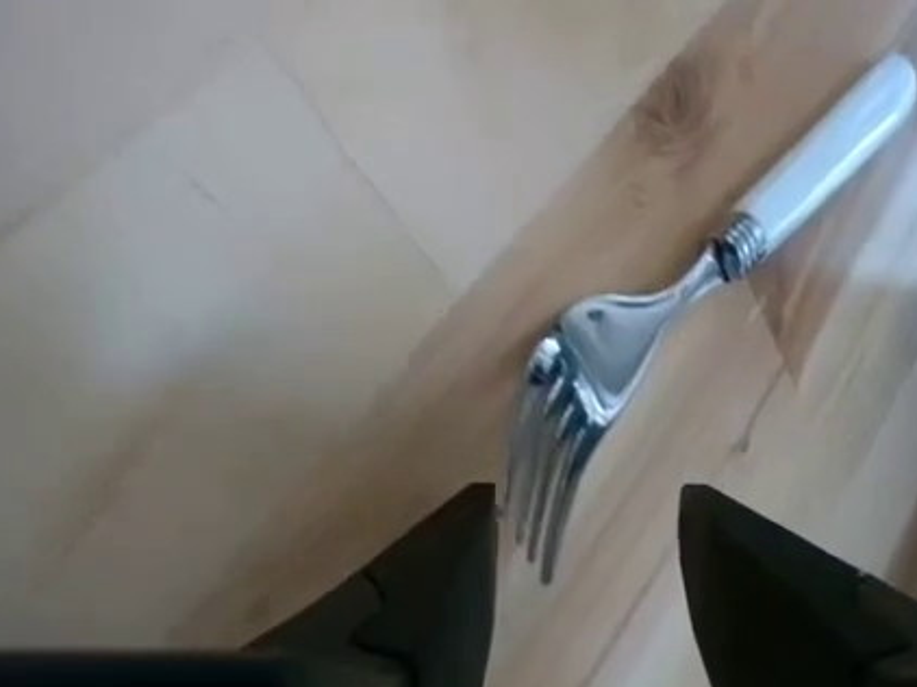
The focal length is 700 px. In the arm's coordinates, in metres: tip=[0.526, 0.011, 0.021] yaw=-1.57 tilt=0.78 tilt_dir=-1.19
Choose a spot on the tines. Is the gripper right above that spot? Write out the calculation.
Tines: pixel (546, 461)
Spot straight below the gripper: (522, 495)
Gap right in the image ≈ 0.005 m
Gap up in the image ≈ 0.005 m
Image right, in the arm's axes = (cos(yaw), sin(yaw)) = (cos(-1.57), sin(-1.57)) = (0.001, -1.000)
Image up, in the arm's axes = (-sin(yaw), cos(yaw)) = (1.000, 0.001)
Move = gap right × image right + gap up × image up = 0.005 × (0.001, -1.000) + 0.005 × (1.000, 0.001) = (0.005, -0.005) m
Target = tip + move = (0.526, 0.011) + (0.005, -0.005) = (0.531, 0.006) m
Distance to move = √(0.005² + (-0.005)²) = 0.007 m
Lined up (within 0.02 m)? 0.007 < 0.02, so yes
